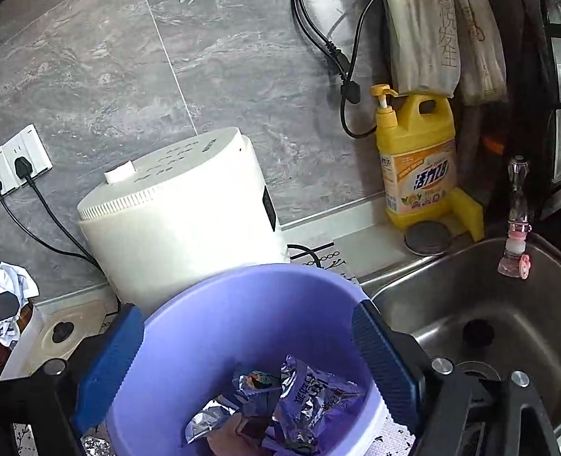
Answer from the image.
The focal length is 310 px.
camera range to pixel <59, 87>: 0.36 m
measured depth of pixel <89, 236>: 0.27 m
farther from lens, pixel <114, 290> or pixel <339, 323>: Pixel <114, 290>
